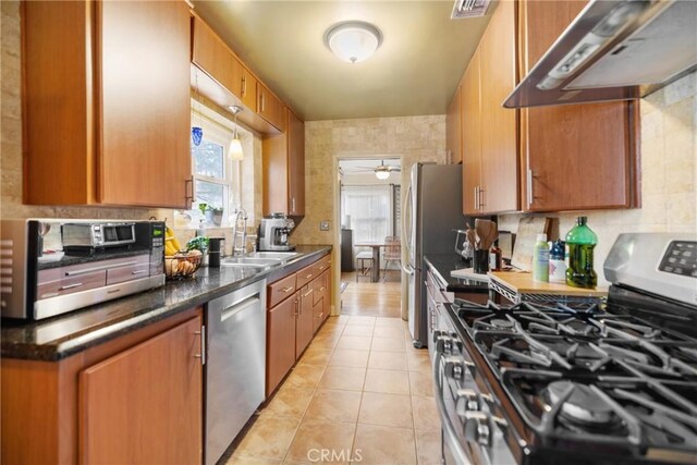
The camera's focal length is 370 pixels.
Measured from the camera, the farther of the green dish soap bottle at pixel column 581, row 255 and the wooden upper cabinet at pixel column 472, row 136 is the wooden upper cabinet.
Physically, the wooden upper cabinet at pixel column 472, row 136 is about ninety-six centimetres in length.
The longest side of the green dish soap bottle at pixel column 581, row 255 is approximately twenty-six centimetres.
